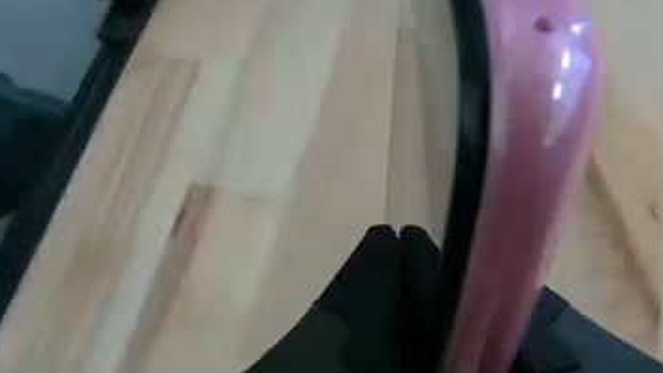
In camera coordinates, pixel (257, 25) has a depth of 11 inches.
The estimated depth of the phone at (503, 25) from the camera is 2 inches.
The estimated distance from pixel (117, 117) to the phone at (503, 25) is 11 inches.
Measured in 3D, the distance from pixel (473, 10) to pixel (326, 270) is 7 inches.
